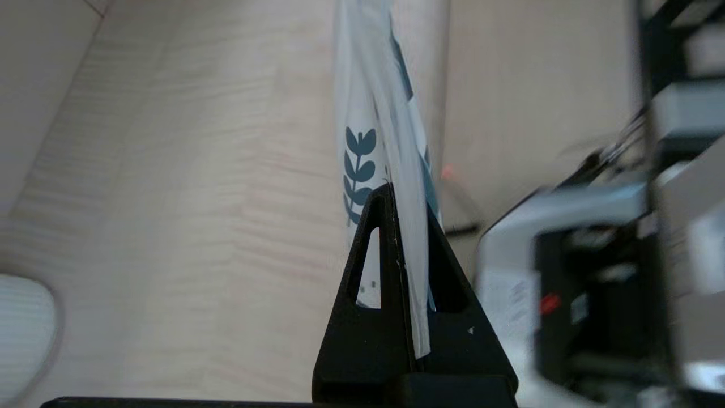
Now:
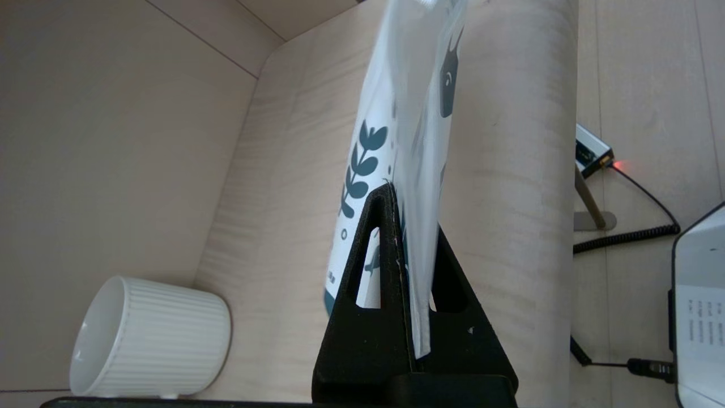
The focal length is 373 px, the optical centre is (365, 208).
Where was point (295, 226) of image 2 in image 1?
[160, 199]
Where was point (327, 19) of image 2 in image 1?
out of view
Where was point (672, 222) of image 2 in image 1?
[476, 219]
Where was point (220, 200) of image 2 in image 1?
[39, 159]
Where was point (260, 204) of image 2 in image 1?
[106, 170]
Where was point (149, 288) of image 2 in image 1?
out of view
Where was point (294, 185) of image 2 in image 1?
[159, 152]
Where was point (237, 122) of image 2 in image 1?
[68, 63]
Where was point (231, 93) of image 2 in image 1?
[62, 25]
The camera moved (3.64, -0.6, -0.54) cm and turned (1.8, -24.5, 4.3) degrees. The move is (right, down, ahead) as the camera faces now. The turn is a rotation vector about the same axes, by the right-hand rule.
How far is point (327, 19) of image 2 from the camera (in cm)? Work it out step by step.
Match in image 1: out of view, so can't triangulate
Depth ≈ 44.3 cm
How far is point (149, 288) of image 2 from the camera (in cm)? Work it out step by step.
Match in image 1: out of view, so can't triangulate
Depth ≈ 30.5 cm
